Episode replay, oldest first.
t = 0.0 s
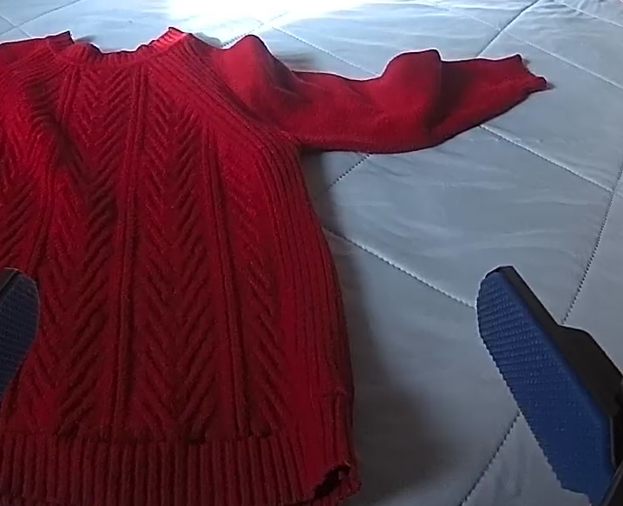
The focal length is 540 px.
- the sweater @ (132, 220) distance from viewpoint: 43 centimeters.
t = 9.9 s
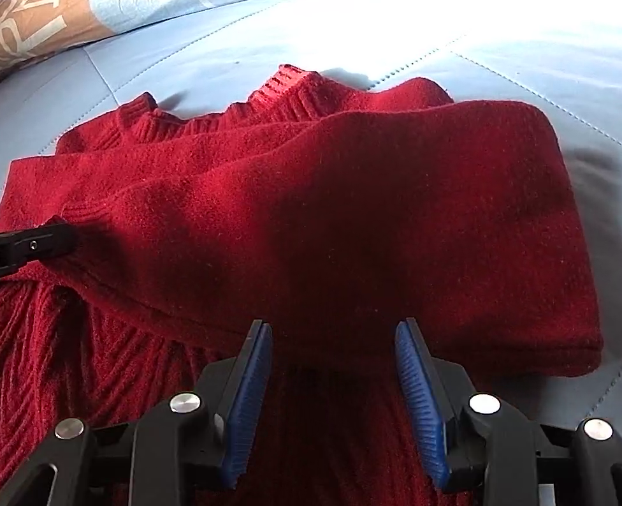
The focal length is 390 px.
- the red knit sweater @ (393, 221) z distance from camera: 16 centimeters.
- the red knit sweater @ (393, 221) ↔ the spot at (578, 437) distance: 11 centimeters.
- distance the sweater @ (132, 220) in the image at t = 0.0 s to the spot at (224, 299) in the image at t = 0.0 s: 11 centimeters.
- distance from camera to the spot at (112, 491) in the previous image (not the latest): 29 centimeters.
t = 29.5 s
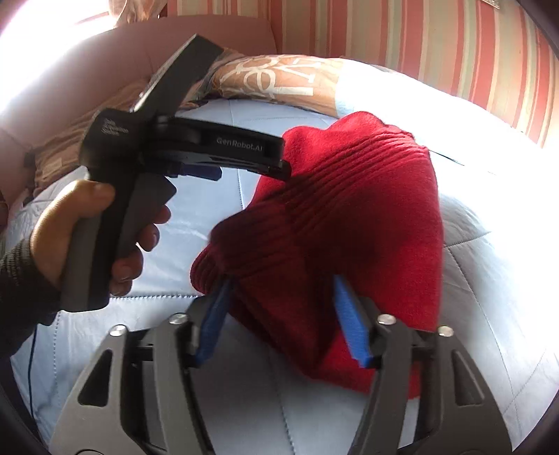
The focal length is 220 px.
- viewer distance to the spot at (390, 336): 6 centimeters.
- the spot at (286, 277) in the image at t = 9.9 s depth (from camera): 17 centimeters.
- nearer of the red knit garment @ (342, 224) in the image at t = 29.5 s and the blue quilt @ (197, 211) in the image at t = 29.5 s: The red knit garment.
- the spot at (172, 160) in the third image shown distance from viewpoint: 12 centimeters.
